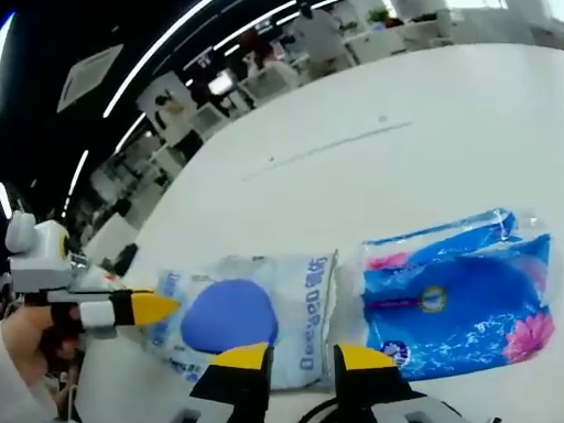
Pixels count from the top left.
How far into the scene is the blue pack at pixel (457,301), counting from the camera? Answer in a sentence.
From the lens, the blue pack at pixel (457,301) is about 103 mm away.

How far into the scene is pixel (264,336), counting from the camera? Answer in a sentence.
From the lens, pixel (264,336) is about 156 mm away.

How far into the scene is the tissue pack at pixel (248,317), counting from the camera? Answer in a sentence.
From the lens, the tissue pack at pixel (248,317) is about 177 mm away.

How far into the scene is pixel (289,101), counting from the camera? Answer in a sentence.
From the lens, pixel (289,101) is about 715 mm away.

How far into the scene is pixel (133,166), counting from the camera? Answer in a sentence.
From the lens, pixel (133,166) is about 4342 mm away.

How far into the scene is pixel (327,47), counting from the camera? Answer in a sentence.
From the lens, pixel (327,47) is about 2030 mm away.

